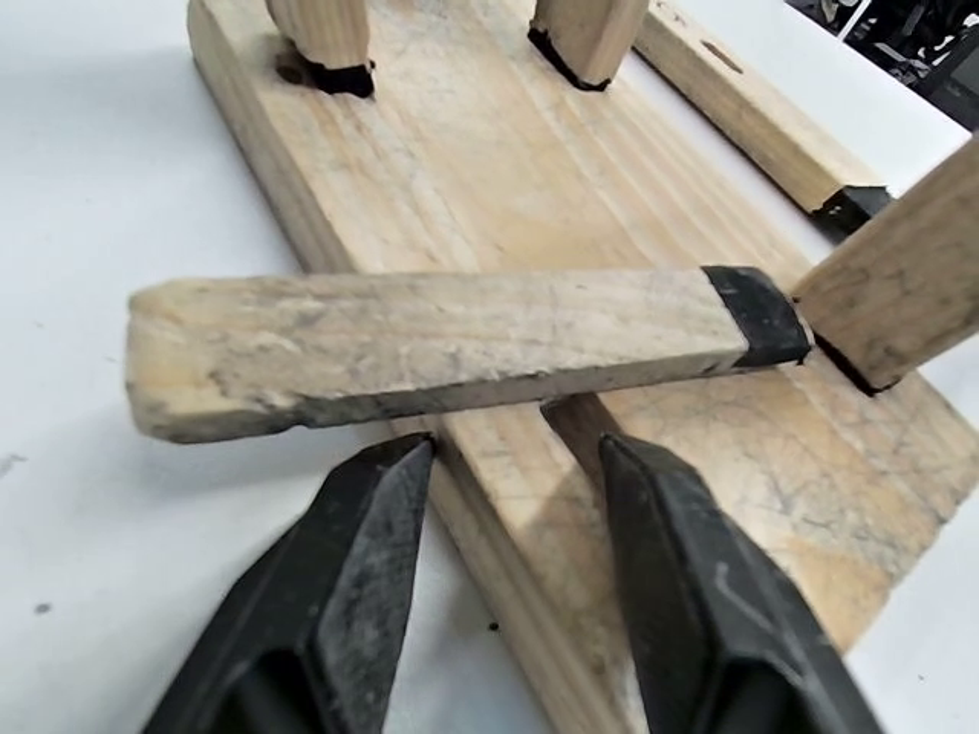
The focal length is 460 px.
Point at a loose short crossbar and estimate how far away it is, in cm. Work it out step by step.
Position in the image: (444, 346)
Opposite edges: (126, 363), (811, 341)
Apparent span = √((811 - 126)² + (363 - 341)²) = 685 px
Physical span ≈ 15.0 cm
Distance from the camera = focal length × physical span / apparent span = 460 × 15.0 / 685 = 10.1 cm
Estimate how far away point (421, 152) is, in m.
0.133
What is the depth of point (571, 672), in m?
0.083
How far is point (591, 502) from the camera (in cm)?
9.1
